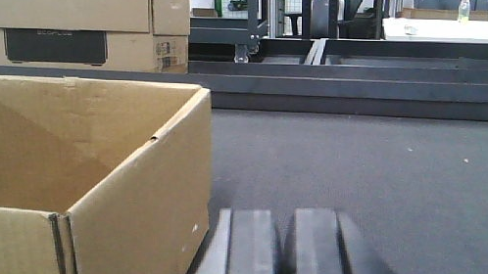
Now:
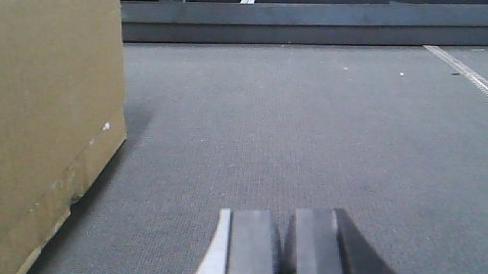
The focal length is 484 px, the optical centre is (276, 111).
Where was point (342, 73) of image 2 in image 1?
[406, 157]
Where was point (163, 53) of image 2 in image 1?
[239, 124]
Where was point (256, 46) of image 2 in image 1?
[324, 119]
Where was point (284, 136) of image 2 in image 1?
hidden
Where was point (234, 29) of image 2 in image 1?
[304, 99]
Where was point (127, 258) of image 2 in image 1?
out of view
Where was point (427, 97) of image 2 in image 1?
out of view
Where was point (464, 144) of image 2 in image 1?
out of view
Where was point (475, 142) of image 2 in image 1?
out of view
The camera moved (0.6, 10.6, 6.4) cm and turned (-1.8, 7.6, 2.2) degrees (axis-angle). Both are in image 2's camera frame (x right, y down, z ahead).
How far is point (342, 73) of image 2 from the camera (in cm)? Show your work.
Same point in image 1: (406, 157)
Lens distortion: small
Without the rotation = (406, 157) rotated by (1.8, -7.6, -2.2) degrees = (340, 137)
Shift in y = 137 − 73 = 64 px
Pixels from centre = 137 − 111 = 26 px
Depth = (focal length × move down − pixels from centre × move ahead) / shift = (484 × 10.6 − 26 × 6.4) / 64 = (5130.4 − 166.4) / 64 = 4964 / 64 = 77.6 cm
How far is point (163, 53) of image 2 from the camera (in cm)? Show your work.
Same point in image 1: (239, 124)
Lens distortion: small
Without the rotation = (239, 124) rotated by (1.8, -7.6, -2.2) degrees = (174, 112)
Shift in y = 112 − 53 = 59 px
Pixels from centre = 112 − 111 = 1 px
Depth = (focal length × move down − pixels from centre × move ahead) / shift = (484 × 10.6 − 1 × 6.4) / 59 = (5130.4 − 6.4) / 59 = 5124 / 59 = 86.8 cm
